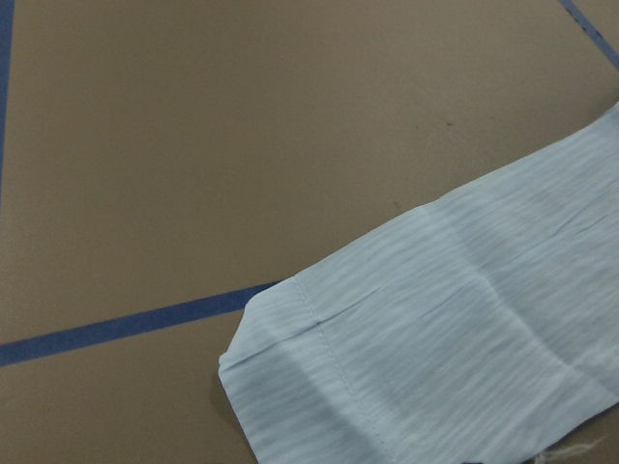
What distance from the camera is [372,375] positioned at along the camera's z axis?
0.196 metres

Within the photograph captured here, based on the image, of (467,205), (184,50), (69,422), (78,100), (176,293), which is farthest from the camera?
(184,50)

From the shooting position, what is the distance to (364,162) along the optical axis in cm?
25.5

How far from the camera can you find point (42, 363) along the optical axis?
19.2 cm

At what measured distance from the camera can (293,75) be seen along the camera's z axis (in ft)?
0.936

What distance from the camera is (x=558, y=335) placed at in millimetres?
211

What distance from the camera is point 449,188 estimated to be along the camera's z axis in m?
0.250

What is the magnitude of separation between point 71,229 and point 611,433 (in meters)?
0.266

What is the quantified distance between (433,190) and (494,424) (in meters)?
0.120

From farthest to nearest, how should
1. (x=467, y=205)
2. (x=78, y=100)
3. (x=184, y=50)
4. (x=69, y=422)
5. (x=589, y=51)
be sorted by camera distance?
(x=589, y=51) > (x=184, y=50) > (x=78, y=100) > (x=467, y=205) > (x=69, y=422)

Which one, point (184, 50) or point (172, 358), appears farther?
point (184, 50)

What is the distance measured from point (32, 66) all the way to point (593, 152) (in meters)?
0.345

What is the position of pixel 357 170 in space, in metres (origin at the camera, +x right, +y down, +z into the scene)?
(0.027, -0.036, 0.252)

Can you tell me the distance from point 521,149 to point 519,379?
0.137 meters

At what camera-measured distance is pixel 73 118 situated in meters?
0.258

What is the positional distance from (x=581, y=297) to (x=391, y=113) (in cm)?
14.5

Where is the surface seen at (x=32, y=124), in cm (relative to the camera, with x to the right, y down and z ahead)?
(-15.7, -6.3, 25.4)

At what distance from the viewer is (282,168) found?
0.250m

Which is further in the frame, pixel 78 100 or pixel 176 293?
pixel 78 100

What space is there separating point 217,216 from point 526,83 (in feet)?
0.719

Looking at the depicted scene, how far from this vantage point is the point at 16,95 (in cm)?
26.4

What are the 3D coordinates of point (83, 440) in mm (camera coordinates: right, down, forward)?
(-90, 82, 179)

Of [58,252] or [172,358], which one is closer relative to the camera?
[172,358]
